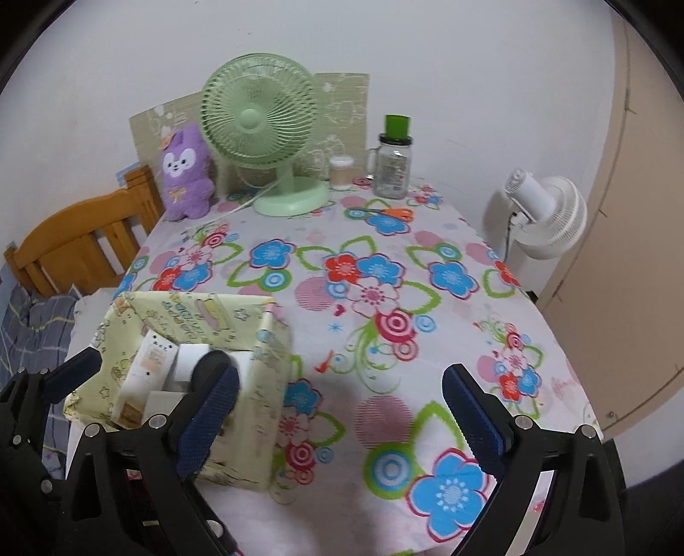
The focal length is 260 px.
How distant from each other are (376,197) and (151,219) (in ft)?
1.932

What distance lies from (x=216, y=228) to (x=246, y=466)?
0.474 m

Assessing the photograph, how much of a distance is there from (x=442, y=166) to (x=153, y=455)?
810 mm

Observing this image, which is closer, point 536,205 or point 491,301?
point 491,301

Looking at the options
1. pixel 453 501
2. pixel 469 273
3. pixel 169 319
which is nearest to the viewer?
pixel 453 501

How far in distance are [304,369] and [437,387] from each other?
14.6cm

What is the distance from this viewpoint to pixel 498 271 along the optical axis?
0.389 metres

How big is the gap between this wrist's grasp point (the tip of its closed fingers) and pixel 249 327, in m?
0.140

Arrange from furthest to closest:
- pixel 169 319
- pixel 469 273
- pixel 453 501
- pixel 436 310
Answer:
pixel 469 273 → pixel 436 310 → pixel 169 319 → pixel 453 501

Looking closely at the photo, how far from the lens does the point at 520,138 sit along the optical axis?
58.5 cm

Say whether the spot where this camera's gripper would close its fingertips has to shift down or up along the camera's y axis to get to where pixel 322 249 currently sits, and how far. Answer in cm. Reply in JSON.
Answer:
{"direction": "up", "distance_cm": 10.9}

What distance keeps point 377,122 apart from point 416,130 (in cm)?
11.0

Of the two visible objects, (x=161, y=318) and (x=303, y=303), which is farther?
(x=303, y=303)

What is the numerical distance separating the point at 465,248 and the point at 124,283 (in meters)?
0.644

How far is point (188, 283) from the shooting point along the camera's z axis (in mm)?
376

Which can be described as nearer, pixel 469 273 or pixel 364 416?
pixel 364 416

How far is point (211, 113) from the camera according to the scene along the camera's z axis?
1.065 ft

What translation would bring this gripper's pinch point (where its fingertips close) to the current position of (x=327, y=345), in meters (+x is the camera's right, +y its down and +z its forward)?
(-0.015, 0.024, 0.170)

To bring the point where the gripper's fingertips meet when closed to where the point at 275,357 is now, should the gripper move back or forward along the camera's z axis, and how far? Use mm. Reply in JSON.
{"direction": "forward", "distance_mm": 84}

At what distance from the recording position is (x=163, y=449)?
0.053m

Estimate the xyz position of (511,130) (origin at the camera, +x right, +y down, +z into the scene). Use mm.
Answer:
(527, -501, 567)

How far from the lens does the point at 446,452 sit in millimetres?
208

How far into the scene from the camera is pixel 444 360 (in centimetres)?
28.0

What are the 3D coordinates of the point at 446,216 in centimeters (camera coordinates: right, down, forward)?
(22.7, -16.4, 51.1)

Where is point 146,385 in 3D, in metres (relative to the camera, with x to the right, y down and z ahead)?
(-0.209, 0.099, 0.216)

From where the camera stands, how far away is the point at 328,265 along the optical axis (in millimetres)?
399

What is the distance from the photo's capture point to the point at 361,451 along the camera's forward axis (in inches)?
8.49
